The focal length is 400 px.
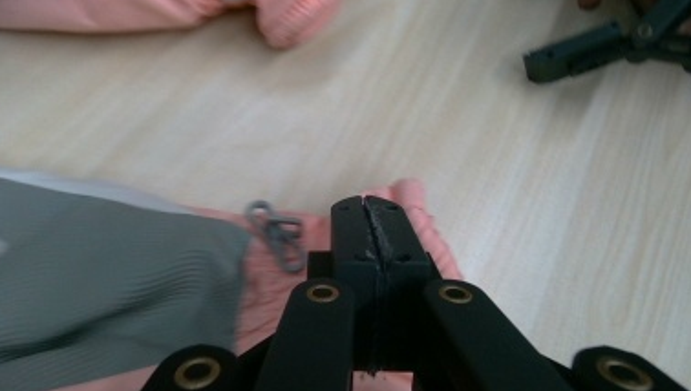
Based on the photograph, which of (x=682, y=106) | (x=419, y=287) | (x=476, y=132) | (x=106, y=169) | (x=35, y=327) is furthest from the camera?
(x=682, y=106)

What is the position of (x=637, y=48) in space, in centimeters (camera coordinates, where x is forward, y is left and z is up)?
(18.4, -13.0, 6.6)

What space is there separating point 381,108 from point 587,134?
0.113 m

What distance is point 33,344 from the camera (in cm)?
11.1

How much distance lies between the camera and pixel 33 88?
157 millimetres

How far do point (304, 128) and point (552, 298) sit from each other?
133 millimetres

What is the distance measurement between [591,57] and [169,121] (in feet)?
0.647

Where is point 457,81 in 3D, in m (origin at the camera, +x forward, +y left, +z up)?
(0.208, -0.058, 0.059)

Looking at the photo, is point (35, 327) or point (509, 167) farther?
point (509, 167)

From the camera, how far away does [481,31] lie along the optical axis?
22.4cm

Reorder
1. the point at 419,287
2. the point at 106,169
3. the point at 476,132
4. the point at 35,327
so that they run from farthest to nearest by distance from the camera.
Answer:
the point at 476,132 → the point at 106,169 → the point at 35,327 → the point at 419,287

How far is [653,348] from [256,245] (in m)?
0.179

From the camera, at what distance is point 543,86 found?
0.219 meters

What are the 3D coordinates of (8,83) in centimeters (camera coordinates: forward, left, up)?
(15.6, 13.7, 4.6)

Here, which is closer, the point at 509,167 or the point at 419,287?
the point at 419,287

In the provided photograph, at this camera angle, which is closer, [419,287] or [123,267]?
[419,287]

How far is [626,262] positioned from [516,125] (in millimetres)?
83

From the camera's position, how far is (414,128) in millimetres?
191

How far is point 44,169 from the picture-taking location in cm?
14.7

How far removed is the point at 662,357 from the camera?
17.8 centimetres

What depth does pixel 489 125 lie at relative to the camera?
20.2cm

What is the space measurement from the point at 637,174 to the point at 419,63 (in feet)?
0.418

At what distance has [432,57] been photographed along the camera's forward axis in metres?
0.209
